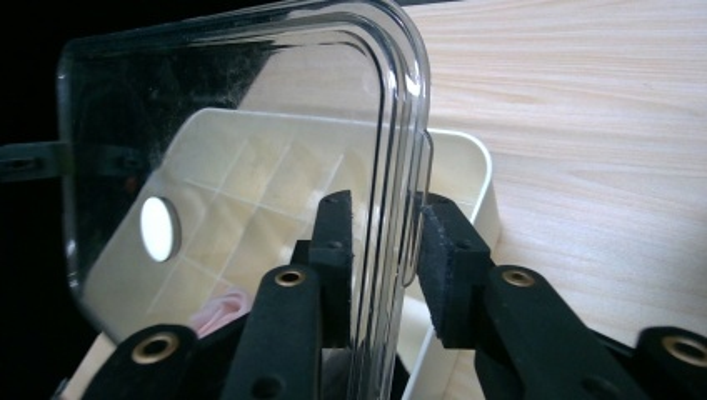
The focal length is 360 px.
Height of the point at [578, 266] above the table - 0 cm
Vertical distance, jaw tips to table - 14 cm
